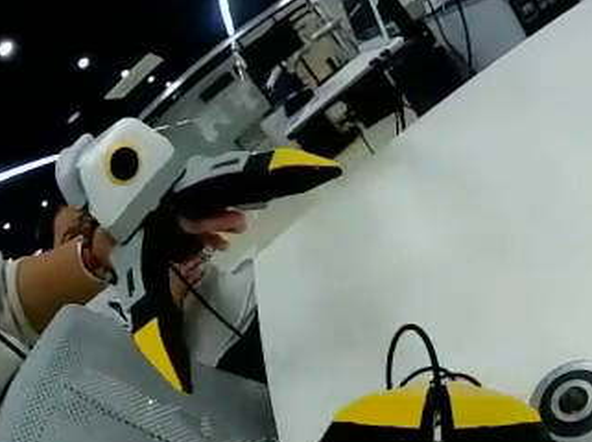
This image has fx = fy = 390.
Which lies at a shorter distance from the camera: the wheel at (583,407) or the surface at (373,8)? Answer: the wheel at (583,407)
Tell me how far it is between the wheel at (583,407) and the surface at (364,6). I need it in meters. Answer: 0.731 m
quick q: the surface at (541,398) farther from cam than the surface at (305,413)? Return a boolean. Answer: false
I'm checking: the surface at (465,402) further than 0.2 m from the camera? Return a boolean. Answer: false
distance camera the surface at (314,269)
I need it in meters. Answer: 0.426 m
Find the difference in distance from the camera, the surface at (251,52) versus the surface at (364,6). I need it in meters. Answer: 2.766 m
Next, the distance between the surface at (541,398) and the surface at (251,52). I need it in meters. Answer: 3.715 m
